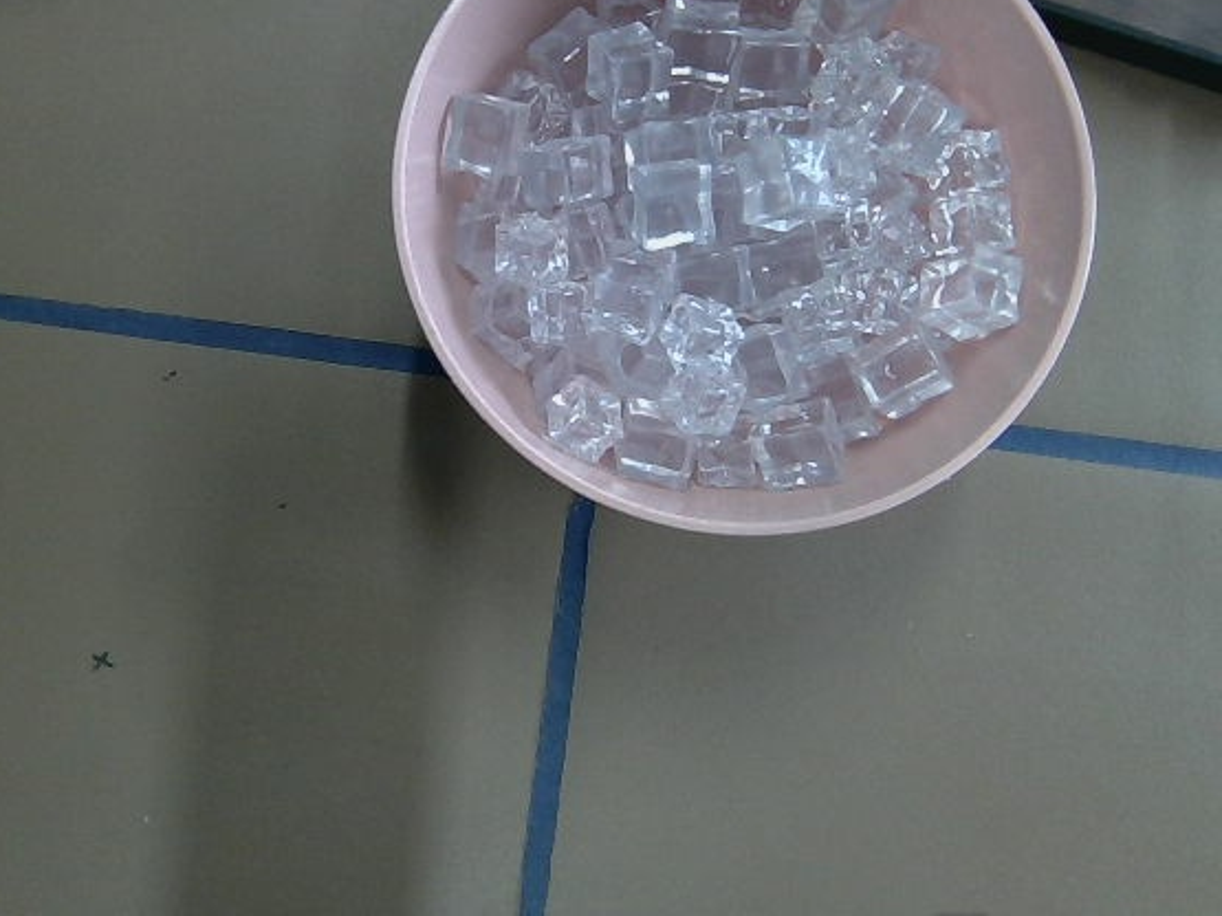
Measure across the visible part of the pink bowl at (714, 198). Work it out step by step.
Actual size ≈ 20.5 cm
Endpoints: (395, 198), (1093, 198)
Size in pixels = 1093 - 395 = 698 px
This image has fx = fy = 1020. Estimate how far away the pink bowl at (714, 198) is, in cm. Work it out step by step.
Distance from the camera = focal length * actual size / size in pixels = 1020 * 20.5 / 698 = 30.0 cm
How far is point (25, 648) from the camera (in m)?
0.37
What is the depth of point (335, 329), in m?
0.38
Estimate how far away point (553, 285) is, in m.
0.33
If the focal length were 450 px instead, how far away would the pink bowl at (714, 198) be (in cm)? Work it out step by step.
Distance from the camera = focal length * actual size / size in pixels = 450 * 20.5 / 698 = 13.2 cm
